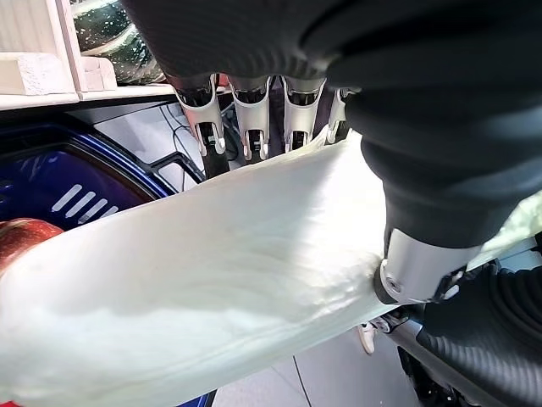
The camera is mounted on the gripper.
Checking: how far is the spot at 460,40 from my camera right now? Use a full sentence.
Answer:
The spot at 460,40 lies at roughly 37 millimeters from the camera.
From the camera, how far is the spot at 241,91? Use a full sentence.
Answer:
Relative to the camera, the spot at 241,91 sits at a depth of 112 millimeters.
Would the spot at 60,253 be more than 200 millimeters from the camera in this shot? Write 1 for yes and 0 for no.
Answer:
0
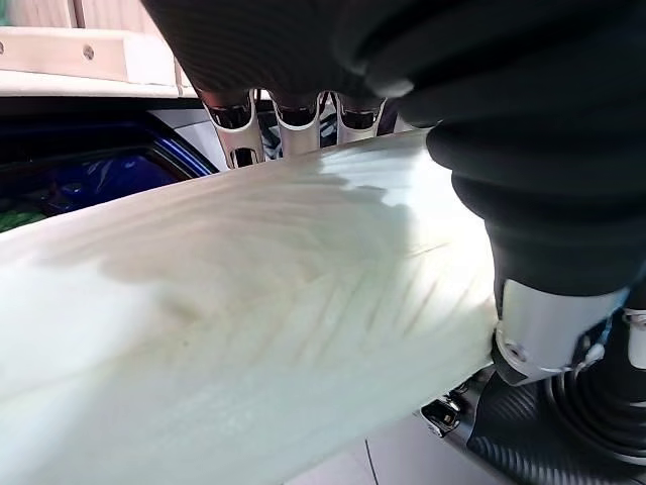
Checking: how far is the spot at 137,297 from my camera right now? Use a full sentence.
Answer:
The spot at 137,297 lies at roughly 84 millimeters from the camera.
From the camera, how far is the spot at 98,221? Use a full sentence.
Answer:
Relative to the camera, the spot at 98,221 sits at a depth of 99 millimeters.
Would the spot at 401,243 be more than 50 millimeters from the camera in this shot? Write 1 for yes and 0 for no.
Answer:
1
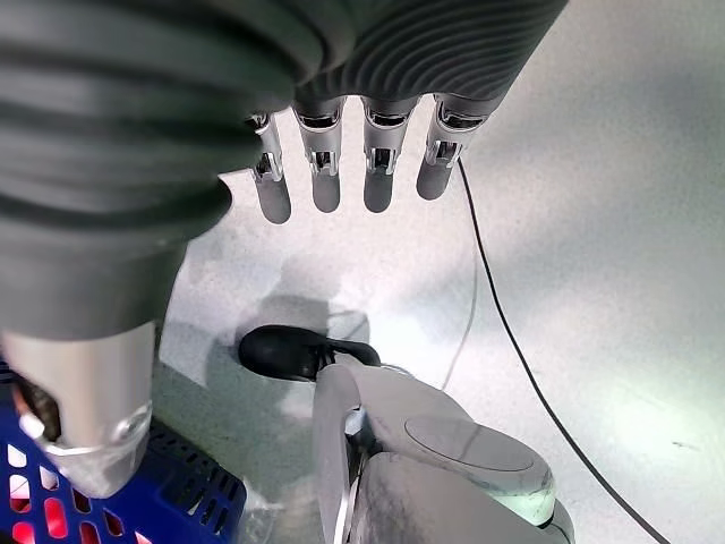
Checking: how far is the spot at 636,102 from my camera right now? Use a full sentence.
Answer:
The spot at 636,102 lies at roughly 547 millimeters from the camera.
From the camera, how far is the spot at 256,256? Use a full sentence.
Answer:
Relative to the camera, the spot at 256,256 sits at a depth of 528 millimeters.
Would the spot at 273,423 be more than 1000 millimeters from the camera in this shot? Write 1 for yes and 0 for no.
Answer:
0
